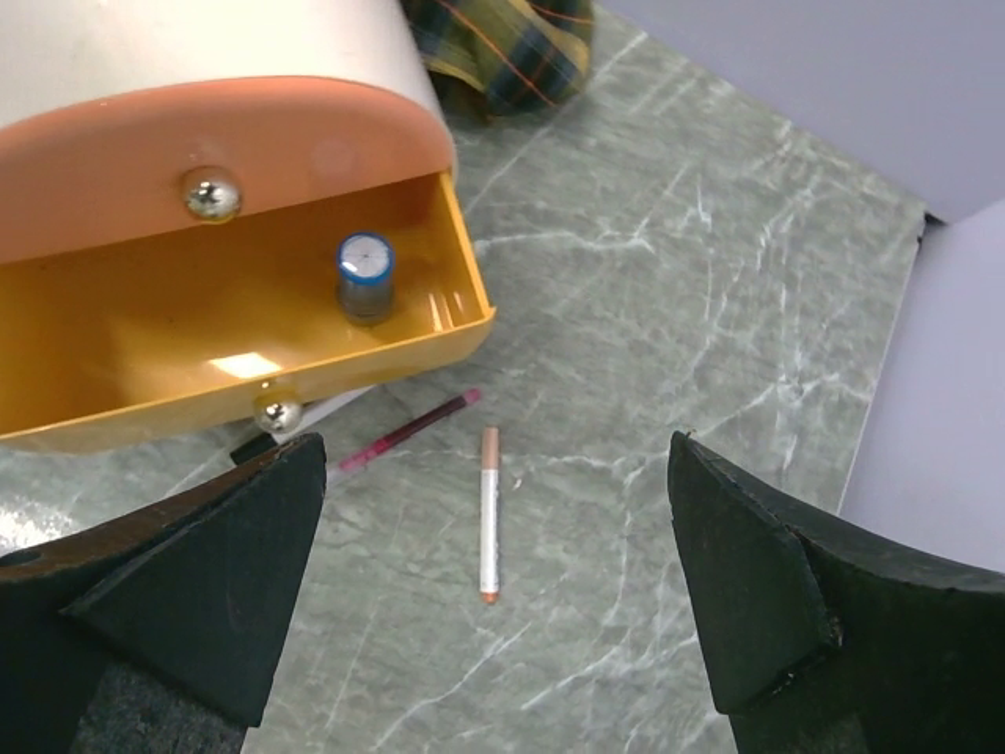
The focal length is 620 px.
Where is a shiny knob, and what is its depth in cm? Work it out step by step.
Pixel: (211, 192)
Opposite edges: (211, 167), (211, 222)
Span in the image = 222 − 167 = 55 px
Actual span ≈ 2.1 cm
Depth = focal length × actual span ÷ span in the image = 620 × 2.1 ÷ 55 = 23.7 cm
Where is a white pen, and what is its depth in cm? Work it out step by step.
Pixel: (490, 439)
Opposite edges: (489, 428), (489, 603)
Span in the image = 603 − 428 = 175 px
Actual span ≈ 12.4 cm
Depth = focal length × actual span ÷ span in the image = 620 × 12.4 ÷ 175 = 43.9 cm
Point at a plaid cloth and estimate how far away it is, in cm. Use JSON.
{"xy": [518, 51], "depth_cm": 45.1}
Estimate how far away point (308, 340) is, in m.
0.349
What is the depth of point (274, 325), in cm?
34.6
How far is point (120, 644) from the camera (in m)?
0.074
